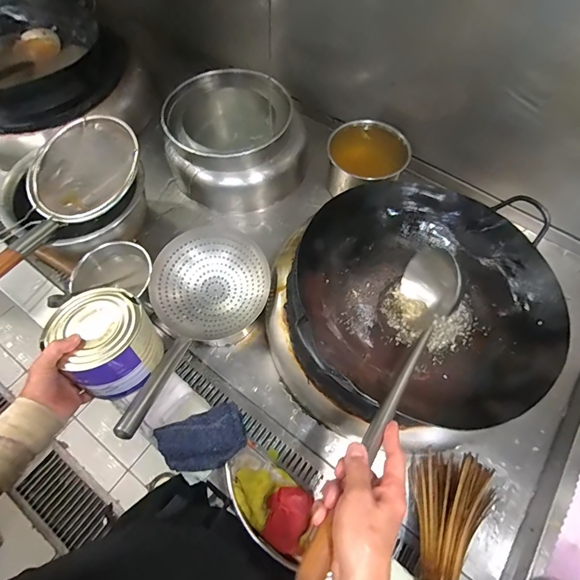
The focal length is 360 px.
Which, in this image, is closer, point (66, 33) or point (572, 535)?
point (572, 535)

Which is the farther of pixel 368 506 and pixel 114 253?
pixel 114 253

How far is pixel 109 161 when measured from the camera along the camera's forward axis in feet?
2.519

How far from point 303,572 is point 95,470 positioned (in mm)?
1257

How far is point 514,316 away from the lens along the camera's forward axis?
61.8cm

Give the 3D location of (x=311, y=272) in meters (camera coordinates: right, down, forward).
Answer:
(0.038, -0.031, 0.631)

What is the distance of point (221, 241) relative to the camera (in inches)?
30.43

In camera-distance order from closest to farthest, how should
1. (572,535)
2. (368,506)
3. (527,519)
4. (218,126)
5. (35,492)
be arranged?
(368,506)
(572,535)
(527,519)
(218,126)
(35,492)

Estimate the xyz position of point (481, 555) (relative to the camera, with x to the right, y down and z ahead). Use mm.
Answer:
(329, 456, 612)

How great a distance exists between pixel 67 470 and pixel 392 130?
1537 mm

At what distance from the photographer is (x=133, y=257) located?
798 mm

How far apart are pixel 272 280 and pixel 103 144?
0.480 meters

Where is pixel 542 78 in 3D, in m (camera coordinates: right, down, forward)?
(0.616, -0.514, 0.869)

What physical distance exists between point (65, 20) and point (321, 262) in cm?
109.0

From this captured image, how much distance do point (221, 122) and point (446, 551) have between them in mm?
1008

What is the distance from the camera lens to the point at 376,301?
668 millimetres

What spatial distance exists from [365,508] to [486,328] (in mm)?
427

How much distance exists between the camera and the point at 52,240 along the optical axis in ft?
2.298

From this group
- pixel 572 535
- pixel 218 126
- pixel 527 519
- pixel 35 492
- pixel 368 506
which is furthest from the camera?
pixel 35 492

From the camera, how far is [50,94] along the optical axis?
87.7 cm

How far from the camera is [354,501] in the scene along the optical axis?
349 mm

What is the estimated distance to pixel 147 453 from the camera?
1.314m

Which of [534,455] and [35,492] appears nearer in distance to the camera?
[534,455]
